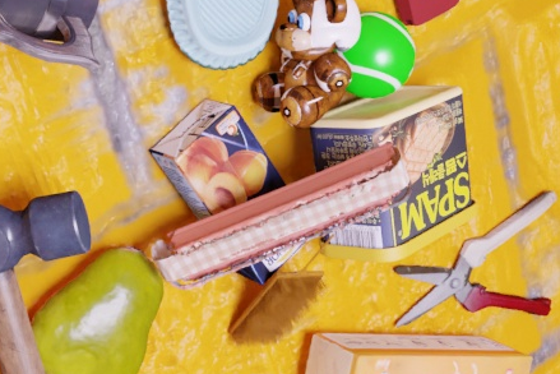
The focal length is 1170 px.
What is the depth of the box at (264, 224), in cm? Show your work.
Opposite edges: (158, 270), (407, 168)
Real span across the view ≈ 18.5 cm
Span in the image = √((407 − 158)² + (270 − 168)²) = 269 px
Distance = focal length × real span / span in the image = 1170 × 18.5 / 269 = 80.5 cm
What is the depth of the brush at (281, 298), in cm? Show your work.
Opposite edges: (311, 269), (244, 344)
Real span across the view ≈ 7.5 cm
Span in the image = √((311 − 244)² + (344 − 269)²) = 101 px
Distance = focal length × real span / span in the image = 1170 × 7.5 / 101 = 86.9 cm
